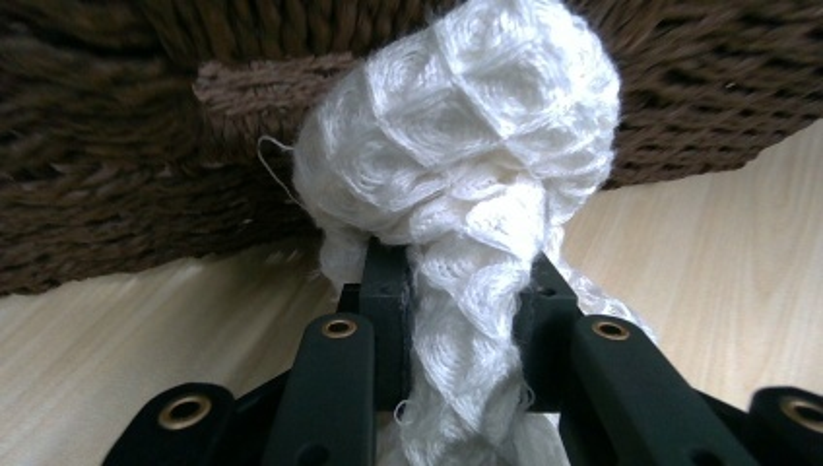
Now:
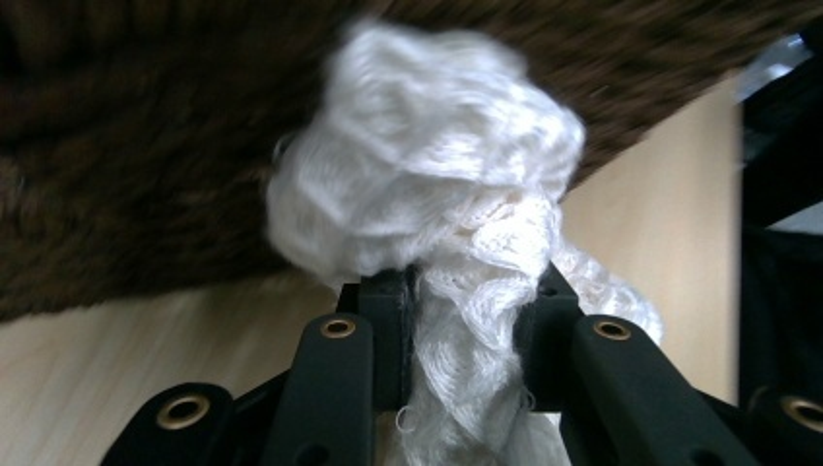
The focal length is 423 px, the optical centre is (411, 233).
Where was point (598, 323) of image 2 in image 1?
on the gripper
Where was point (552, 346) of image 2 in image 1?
on the gripper
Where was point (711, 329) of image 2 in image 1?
out of view
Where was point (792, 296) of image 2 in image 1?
out of view
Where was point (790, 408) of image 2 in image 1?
on the gripper
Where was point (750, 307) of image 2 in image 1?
out of view
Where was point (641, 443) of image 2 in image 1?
on the gripper
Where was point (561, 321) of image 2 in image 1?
on the gripper
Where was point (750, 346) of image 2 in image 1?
out of view
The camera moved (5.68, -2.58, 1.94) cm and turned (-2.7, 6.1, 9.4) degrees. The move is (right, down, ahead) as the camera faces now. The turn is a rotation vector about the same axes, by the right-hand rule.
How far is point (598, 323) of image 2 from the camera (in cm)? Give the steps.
Match in image 1: it moves with the camera, so can't triangulate
Estimated depth ≈ 7.0 cm
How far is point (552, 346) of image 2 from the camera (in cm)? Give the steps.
Match in image 1: it moves with the camera, so can't triangulate
Estimated depth ≈ 7.5 cm
